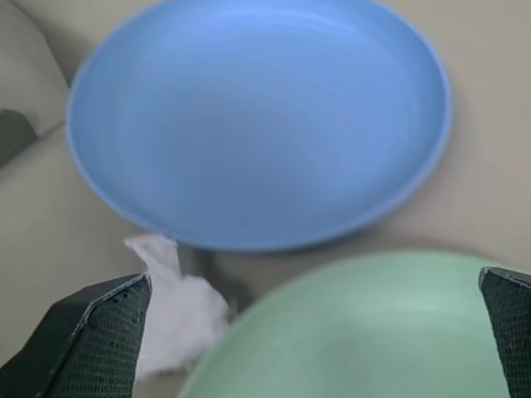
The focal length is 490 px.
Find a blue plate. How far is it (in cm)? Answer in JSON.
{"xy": [259, 114], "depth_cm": 27.1}
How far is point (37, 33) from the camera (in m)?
0.319
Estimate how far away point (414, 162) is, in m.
0.232
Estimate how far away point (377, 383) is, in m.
0.194
